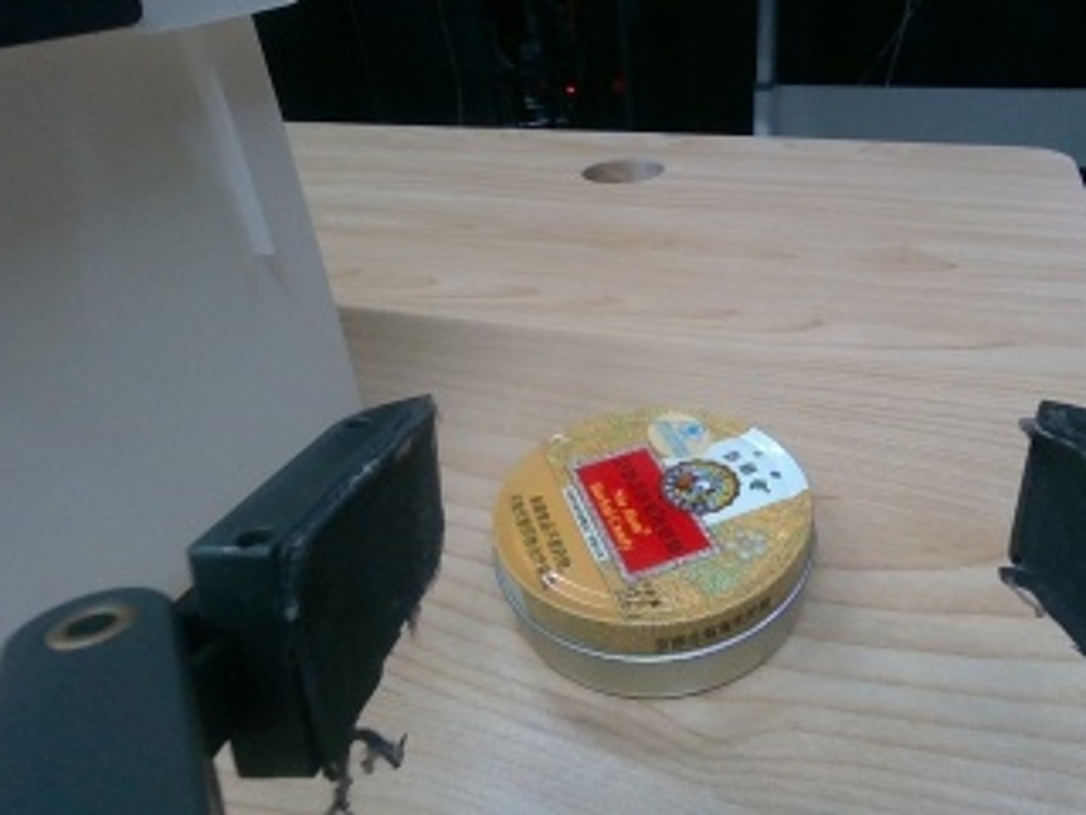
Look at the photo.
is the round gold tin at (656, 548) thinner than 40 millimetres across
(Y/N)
N

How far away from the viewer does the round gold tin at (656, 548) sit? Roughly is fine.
about 153 millimetres

